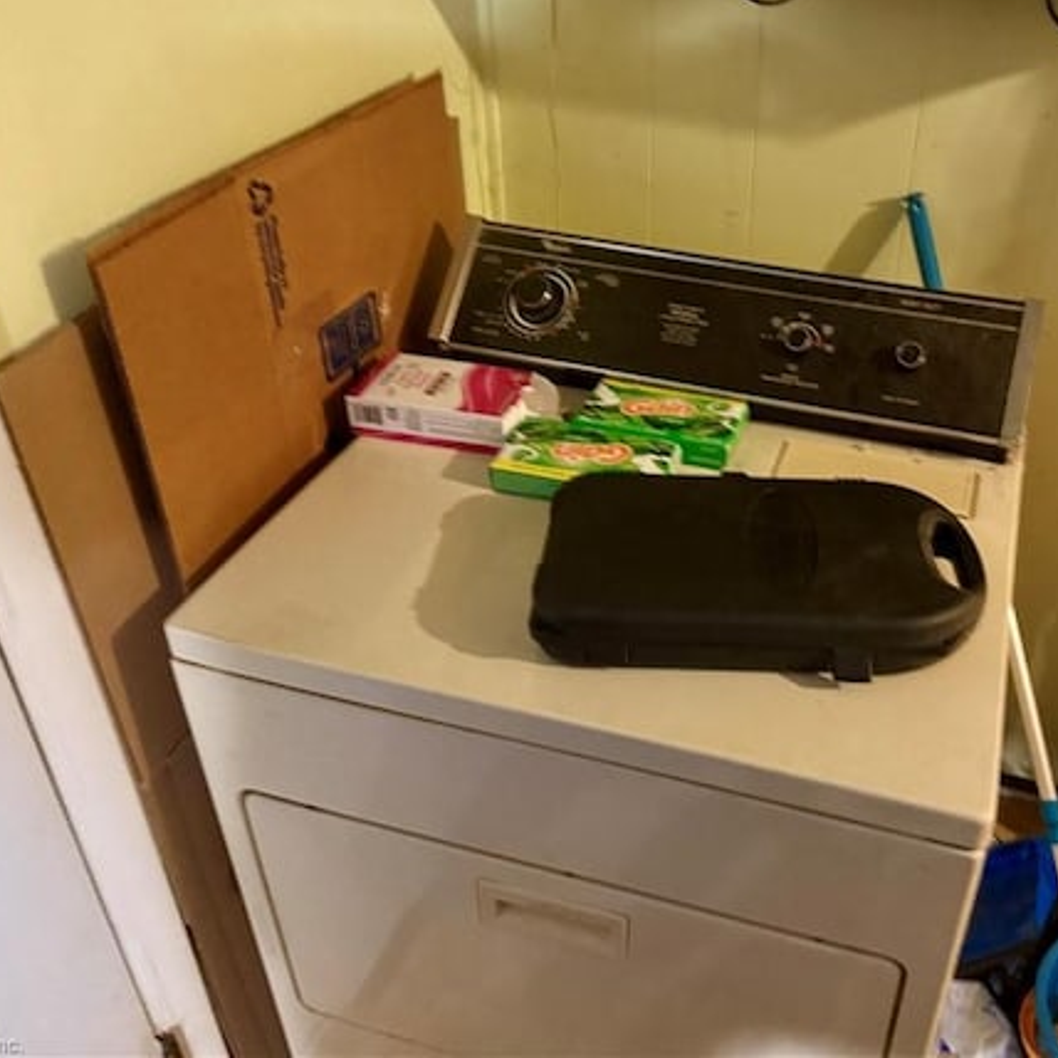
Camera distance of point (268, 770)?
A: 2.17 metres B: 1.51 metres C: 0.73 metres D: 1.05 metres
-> B
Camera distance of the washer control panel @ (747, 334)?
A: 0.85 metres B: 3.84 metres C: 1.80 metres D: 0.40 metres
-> C
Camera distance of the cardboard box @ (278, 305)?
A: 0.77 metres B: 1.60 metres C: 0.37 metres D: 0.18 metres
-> B
